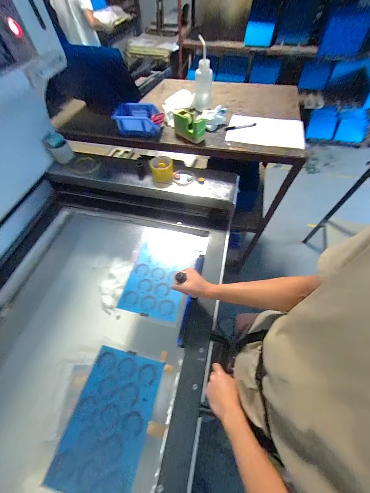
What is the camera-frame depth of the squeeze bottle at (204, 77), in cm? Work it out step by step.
Opposite edges: (204, 39), (199, 111)
True span across the view ~ 30.2 cm
Span in the image = sqrt((204 - 199)**2 + (111 - 39)**2) = 72 px
Focal length ~ 190 px
Depth = focal length * true span / span in the image = 190 * 30.2 / 72 = 79.7 cm
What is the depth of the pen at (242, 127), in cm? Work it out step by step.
Opposite edges: (224, 129), (256, 124)
True span across the view ~ 13.5 cm
Span in the image = sqrt((256 - 224)**2 + (129 - 124)**2) = 32 px
Depth = focal length * true span / span in the image = 190 * 13.5 / 32 = 80.2 cm
